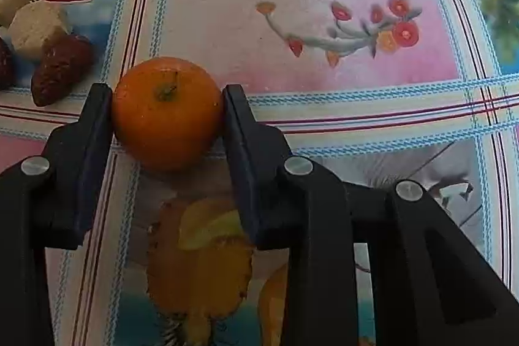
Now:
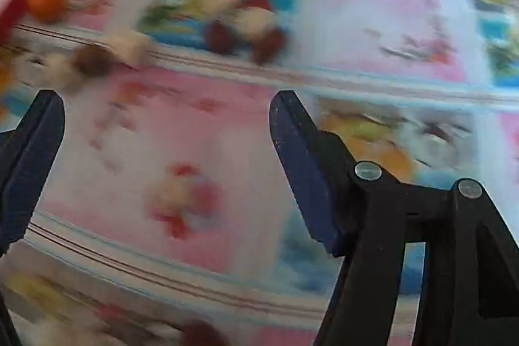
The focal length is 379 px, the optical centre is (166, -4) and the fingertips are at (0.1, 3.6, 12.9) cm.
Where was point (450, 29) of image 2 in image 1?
out of view
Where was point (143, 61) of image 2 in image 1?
out of view
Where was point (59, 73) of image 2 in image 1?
out of view
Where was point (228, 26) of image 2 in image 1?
[3, 36]
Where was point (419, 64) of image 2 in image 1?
[362, 58]
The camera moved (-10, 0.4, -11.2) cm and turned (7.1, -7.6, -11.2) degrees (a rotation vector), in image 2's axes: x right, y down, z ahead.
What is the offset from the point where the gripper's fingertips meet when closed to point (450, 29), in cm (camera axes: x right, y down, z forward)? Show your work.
Match in image 1: out of view, so can't triangulate
Depth by eye ≈ 24.0 cm
Right of the camera ≈ 22.7 cm
Down from the camera ≈ 2.6 cm
Offset = (right, down, depth) - fingertips = (22.7, 2.6, 24.0) - (0.1, 3.6, 12.9) = (22.6, -1.0, 11.1) cm
Between the fingers? no
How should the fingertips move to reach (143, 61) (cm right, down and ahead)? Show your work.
Match in image 1: out of view, so can't triangulate
Depth by eye ≈ 26.5 cm
Right of the camera = (x - centre x) * depth / focal length = (143 - 166) * 26.5 / 379 = -1.6 cm
Down from the camera = (y - centre y) * depth / focal length = (61 - (-4)) * 26.5 / 379 = 4.5 cm
Offset = (right, down, depth) - fingertips = (-1.6, 4.5, 26.5) - (0.1, 3.6, 12.9) = (-1.7, 0.9, 13.6) cm
Between the fingers? no
